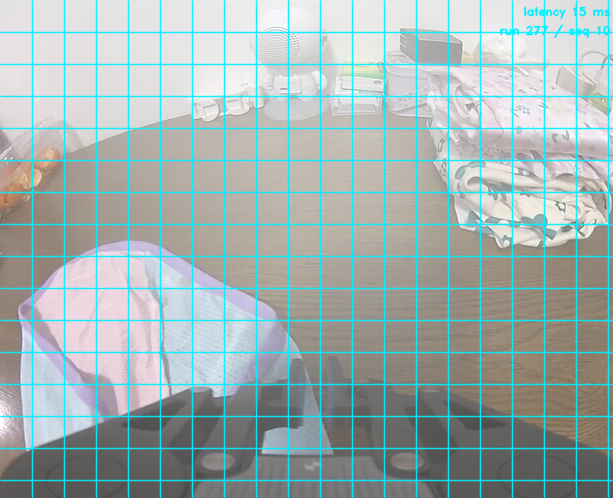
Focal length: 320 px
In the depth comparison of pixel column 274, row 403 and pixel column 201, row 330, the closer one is pixel column 274, row 403.
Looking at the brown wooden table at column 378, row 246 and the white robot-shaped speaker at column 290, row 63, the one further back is the white robot-shaped speaker.
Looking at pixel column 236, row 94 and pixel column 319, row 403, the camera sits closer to pixel column 319, row 403.
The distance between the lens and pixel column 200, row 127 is 15.0 in.
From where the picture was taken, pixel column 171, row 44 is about 13.7 in away.
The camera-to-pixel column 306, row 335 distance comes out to 7.2 in.
